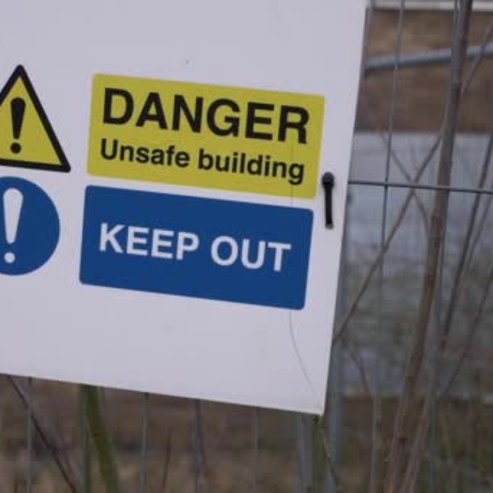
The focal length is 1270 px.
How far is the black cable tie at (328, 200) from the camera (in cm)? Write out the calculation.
Edge pixels: (328, 171), (328, 228)
Actual size ~ 8.8 cm
Size in pixels = 228 - 171 = 57 px
Depth = focal length * actual size / size in pixels = 1270 * 8.8 / 57 = 196.1 cm
